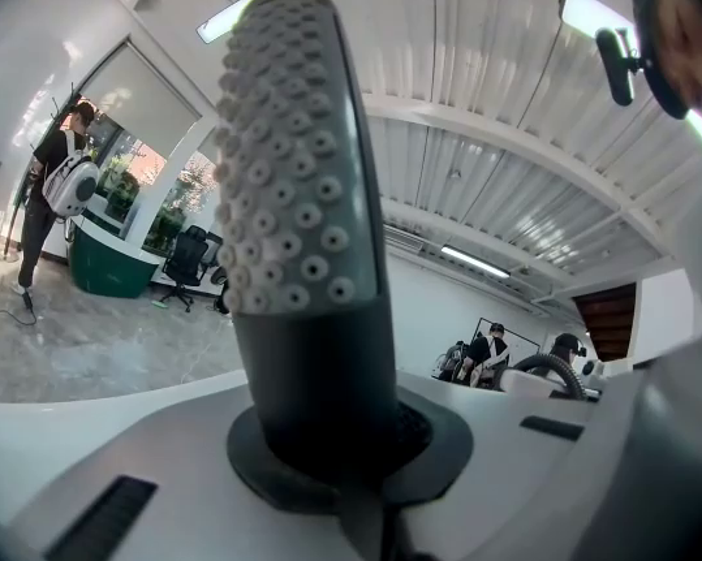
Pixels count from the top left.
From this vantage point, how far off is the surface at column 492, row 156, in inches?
Somewhere near 54.5 in.

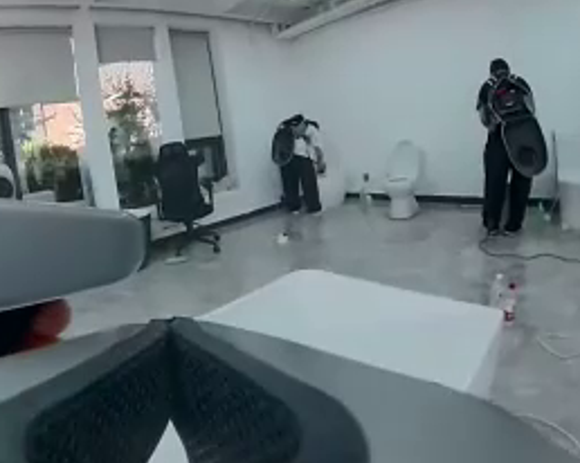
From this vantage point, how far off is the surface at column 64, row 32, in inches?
Somewhere near 99.1 in.

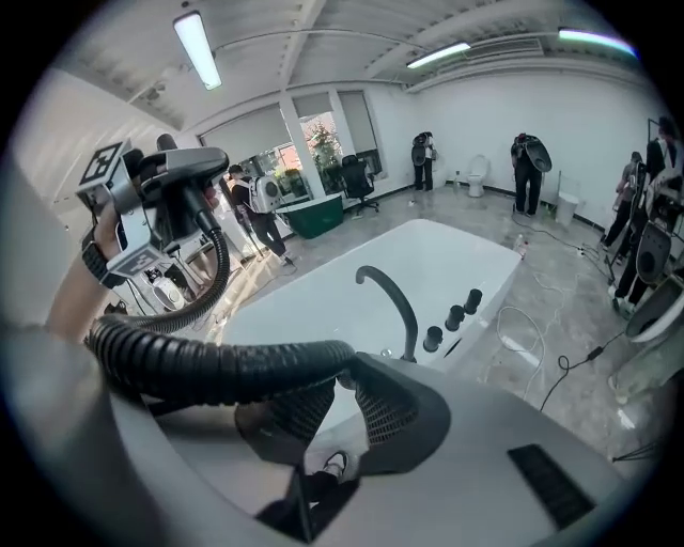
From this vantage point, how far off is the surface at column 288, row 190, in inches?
Somewhere near 117.1 in.

